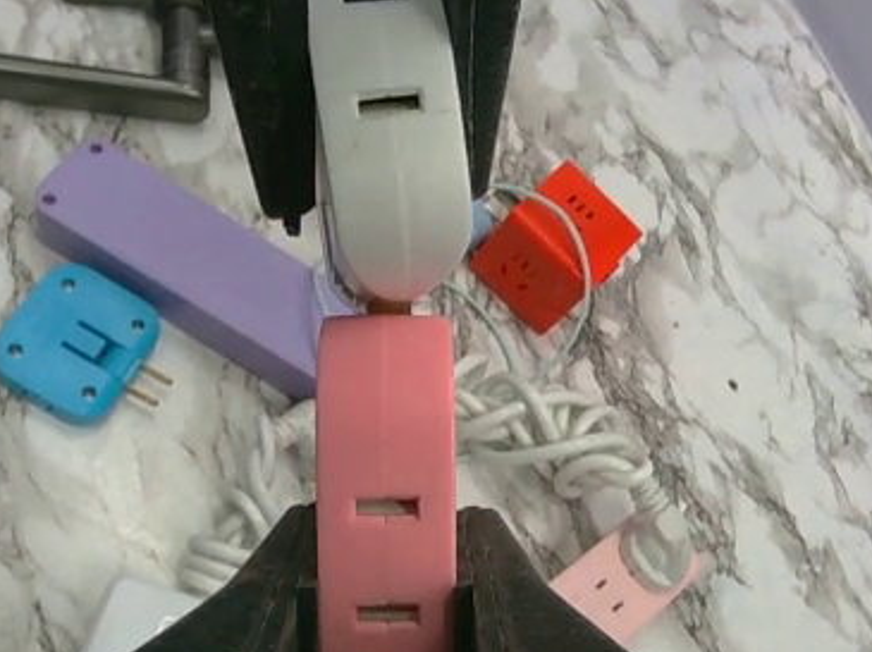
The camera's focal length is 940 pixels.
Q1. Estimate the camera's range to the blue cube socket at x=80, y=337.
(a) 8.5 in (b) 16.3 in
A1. (b)

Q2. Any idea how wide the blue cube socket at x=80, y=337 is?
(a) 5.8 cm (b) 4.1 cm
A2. (a)

